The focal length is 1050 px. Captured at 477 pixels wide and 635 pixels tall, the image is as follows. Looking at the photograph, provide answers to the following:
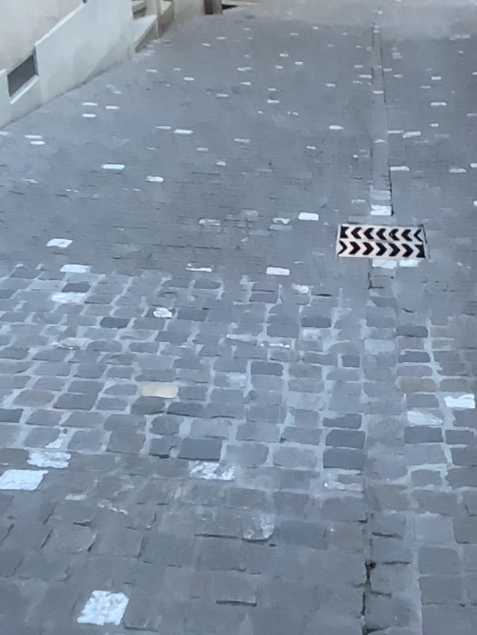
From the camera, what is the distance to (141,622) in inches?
79.8

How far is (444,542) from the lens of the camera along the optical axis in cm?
230

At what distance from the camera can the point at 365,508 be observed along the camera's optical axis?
8.01 ft

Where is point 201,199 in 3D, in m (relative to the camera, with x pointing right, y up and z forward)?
(-0.17, 0.54, 4.86)

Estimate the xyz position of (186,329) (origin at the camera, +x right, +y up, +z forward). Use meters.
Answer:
(-0.17, -0.04, 3.43)

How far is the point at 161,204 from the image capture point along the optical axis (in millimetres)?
4789

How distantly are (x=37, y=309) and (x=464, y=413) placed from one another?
149 cm

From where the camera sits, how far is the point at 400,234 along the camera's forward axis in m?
4.39

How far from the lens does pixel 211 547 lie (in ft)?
7.46

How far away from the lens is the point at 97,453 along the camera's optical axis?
8.65 feet

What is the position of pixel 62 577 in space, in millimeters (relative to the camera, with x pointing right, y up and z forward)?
(-349, -515, 2147)

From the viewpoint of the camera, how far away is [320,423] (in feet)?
9.30

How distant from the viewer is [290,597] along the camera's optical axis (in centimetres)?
212
